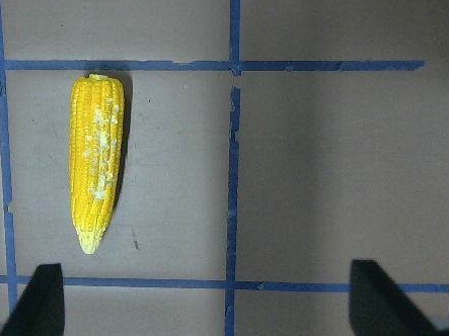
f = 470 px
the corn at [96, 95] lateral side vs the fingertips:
Left
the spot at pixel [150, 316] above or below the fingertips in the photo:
Below
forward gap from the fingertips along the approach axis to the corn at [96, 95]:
28.5 centimeters
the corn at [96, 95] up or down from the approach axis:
Up
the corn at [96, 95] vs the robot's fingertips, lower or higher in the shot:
Higher
